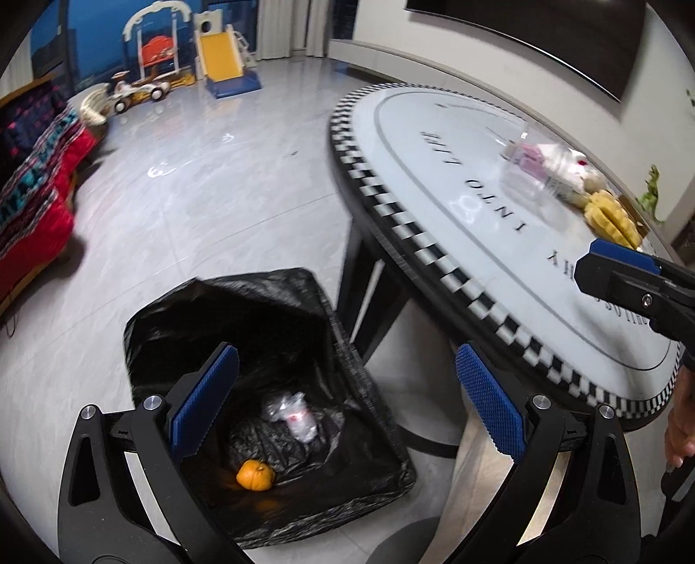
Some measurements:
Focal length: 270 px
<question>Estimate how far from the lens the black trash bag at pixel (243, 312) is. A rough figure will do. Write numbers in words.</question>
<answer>thirty-six centimetres</answer>
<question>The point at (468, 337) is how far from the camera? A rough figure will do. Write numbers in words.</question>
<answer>fifteen centimetres</answer>
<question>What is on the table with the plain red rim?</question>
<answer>The table's rim is black and white checkered, not plain red, and a clear plastic container and a yellow item are among the things on it.</answer>
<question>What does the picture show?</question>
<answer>A gripper with blue pads is held over an open black trash bag beside a round table, with a children's slide in the background of a tiled room.</answer>
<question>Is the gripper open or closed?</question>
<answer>It is open.</answer>
